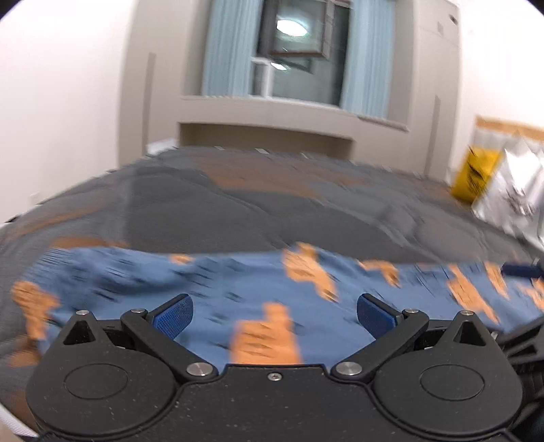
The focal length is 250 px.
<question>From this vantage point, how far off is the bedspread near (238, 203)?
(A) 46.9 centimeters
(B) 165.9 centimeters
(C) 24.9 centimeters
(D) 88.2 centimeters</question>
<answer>(A) 46.9 centimeters</answer>
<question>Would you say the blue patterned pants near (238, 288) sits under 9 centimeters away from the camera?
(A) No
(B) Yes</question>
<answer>(A) No</answer>
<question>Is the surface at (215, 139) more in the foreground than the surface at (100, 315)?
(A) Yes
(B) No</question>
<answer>(B) No</answer>
